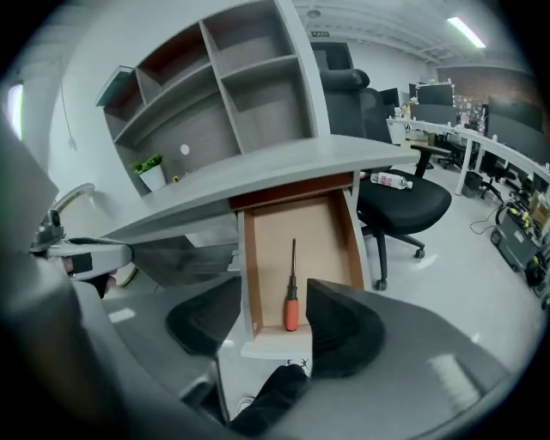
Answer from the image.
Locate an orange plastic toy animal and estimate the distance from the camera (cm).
I can't see the orange plastic toy animal here.
What's the distance to the point at [350, 221] from the camera position?
19.2 cm
The screwdriver — depth?
20.9 cm
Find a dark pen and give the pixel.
I can't see the dark pen here.
What distance separates the point at [218, 182] from the point at [270, 297]?
23.0 cm
Of the open wooden drawer and the point at [189, 138], is the latter farther from the camera? True or false?
true
